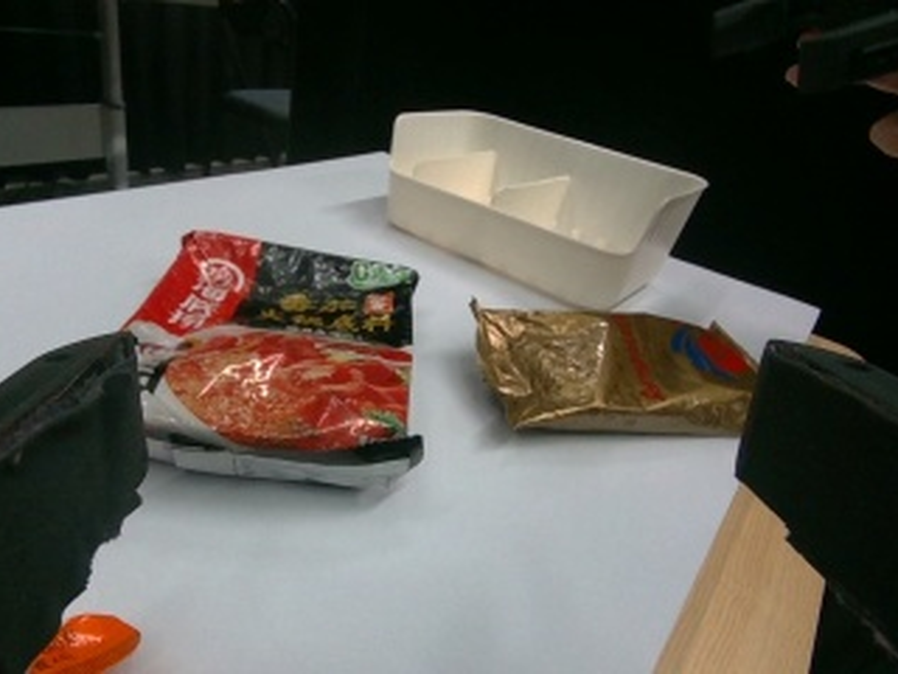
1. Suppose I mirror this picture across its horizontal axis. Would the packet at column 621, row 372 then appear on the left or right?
right
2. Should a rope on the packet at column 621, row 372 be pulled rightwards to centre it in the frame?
no
